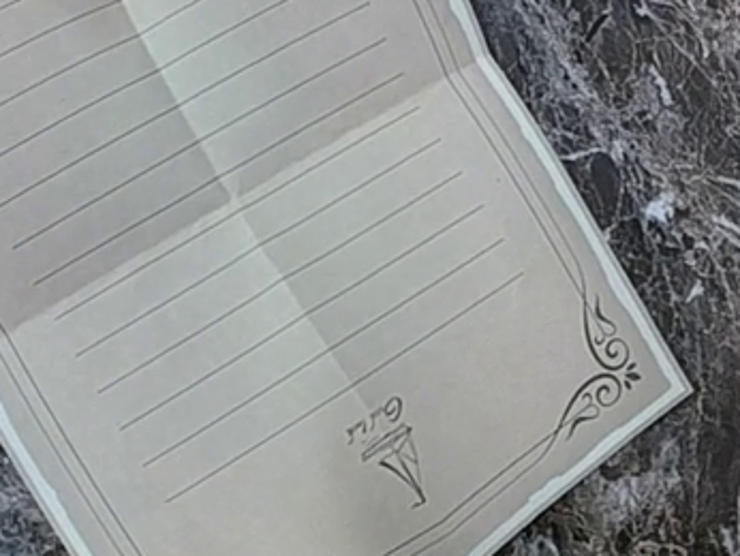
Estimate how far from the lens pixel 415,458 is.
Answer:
20.8 cm
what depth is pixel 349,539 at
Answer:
20.1 cm
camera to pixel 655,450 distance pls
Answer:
22.4 cm
